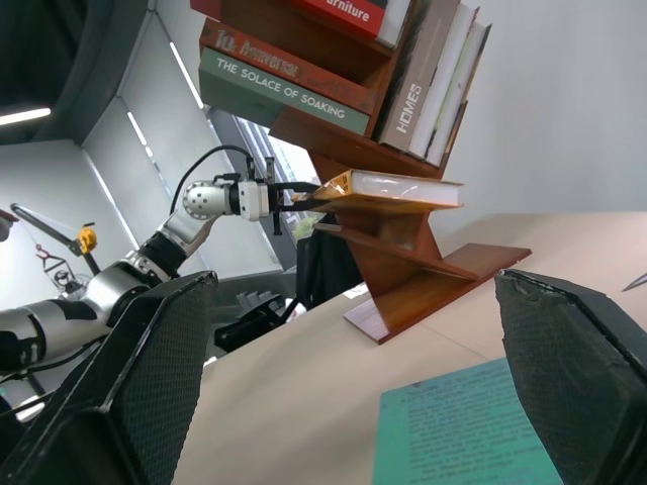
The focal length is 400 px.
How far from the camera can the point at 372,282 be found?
0.66 m

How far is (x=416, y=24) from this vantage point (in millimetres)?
543

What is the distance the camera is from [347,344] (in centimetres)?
59.0

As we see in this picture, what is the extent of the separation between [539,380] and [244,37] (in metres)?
0.48

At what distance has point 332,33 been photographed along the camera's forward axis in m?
0.51

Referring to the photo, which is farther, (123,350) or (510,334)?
(510,334)

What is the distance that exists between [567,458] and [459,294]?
0.52 meters

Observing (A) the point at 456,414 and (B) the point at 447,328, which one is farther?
(B) the point at 447,328

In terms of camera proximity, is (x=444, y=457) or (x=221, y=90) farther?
(x=221, y=90)

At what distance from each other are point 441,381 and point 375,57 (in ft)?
1.35

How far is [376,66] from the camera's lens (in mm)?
549

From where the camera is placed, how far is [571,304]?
74 millimetres

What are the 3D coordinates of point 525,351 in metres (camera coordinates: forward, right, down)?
(0.087, 0.045, 0.024)

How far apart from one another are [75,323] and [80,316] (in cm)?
1.1

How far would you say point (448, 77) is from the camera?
553 mm

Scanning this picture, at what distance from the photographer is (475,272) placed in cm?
60.3

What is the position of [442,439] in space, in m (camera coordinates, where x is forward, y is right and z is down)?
(0.304, 0.095, 0.151)

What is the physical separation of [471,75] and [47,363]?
2.194 feet

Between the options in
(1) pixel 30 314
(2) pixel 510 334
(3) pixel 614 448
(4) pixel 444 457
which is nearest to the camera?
(3) pixel 614 448

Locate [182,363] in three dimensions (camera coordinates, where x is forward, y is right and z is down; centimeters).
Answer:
(7.8, -2.7, 2.4)

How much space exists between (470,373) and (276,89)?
37.5 cm

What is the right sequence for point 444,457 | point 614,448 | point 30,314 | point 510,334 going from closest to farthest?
1. point 614,448
2. point 510,334
3. point 444,457
4. point 30,314

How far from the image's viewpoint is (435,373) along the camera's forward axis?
40.3 cm
